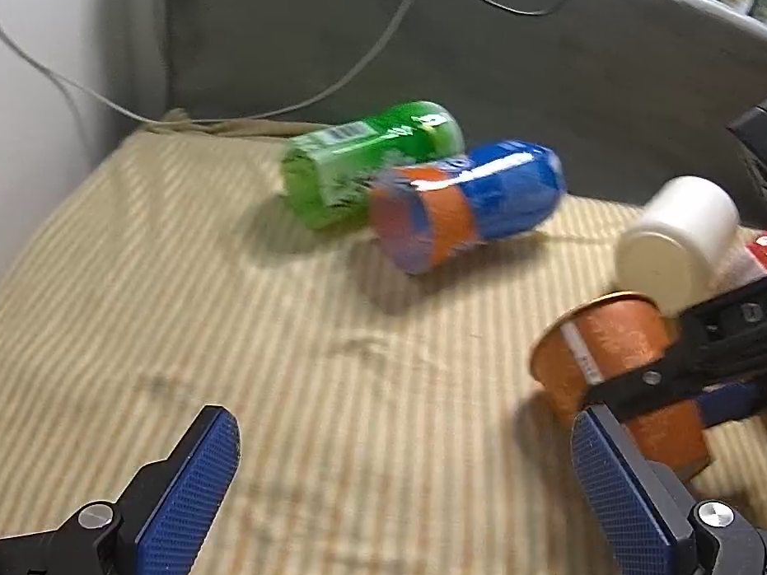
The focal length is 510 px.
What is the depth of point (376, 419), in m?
0.236
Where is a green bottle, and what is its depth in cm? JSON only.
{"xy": [367, 161], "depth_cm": 31.8}
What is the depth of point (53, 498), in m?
0.170
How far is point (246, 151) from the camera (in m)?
0.395
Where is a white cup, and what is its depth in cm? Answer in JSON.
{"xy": [680, 236], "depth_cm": 27.8}
